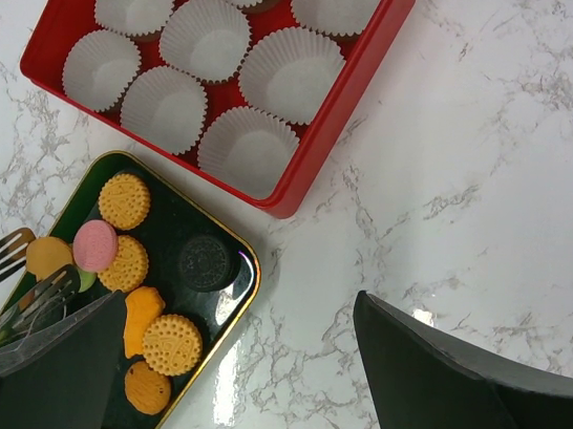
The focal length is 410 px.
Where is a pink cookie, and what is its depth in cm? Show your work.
Location: (96, 247)
Opposite edges: (94, 219), (94, 273)
Size in pixels = 273 − 219 = 54 px
Real size ≈ 4.5 cm
Depth = focal length × real size ÷ size in pixels = 410 × 4.5 ÷ 54 = 34.2 cm
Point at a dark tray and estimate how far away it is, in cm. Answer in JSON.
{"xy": [245, 298], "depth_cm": 31.7}
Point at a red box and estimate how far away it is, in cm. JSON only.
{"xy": [349, 99], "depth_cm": 27.9}
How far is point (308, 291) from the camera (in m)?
0.31
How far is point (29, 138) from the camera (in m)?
0.40
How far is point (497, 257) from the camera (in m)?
0.27
